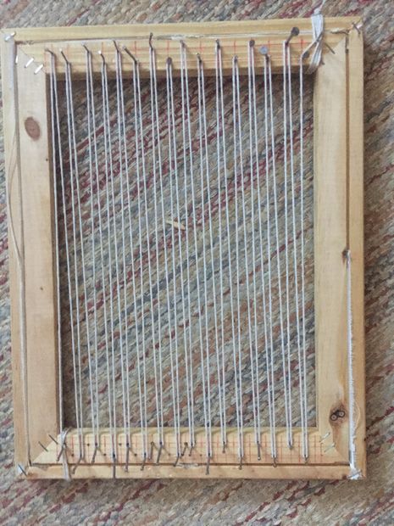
Q1. Give me the range from the camera to the wooden bottom rail at (188, 453).
A1. Around 0.778 meters.

